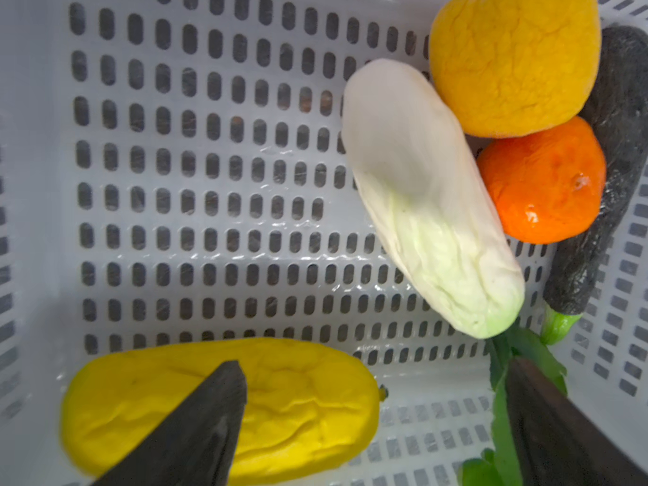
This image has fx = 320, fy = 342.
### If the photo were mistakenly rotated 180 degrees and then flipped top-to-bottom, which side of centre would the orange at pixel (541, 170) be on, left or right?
left

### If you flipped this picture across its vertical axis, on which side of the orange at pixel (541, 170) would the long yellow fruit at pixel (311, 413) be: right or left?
right

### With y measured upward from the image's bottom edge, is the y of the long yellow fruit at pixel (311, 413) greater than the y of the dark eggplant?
no

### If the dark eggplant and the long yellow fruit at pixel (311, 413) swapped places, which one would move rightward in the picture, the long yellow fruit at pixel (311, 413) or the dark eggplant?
the long yellow fruit

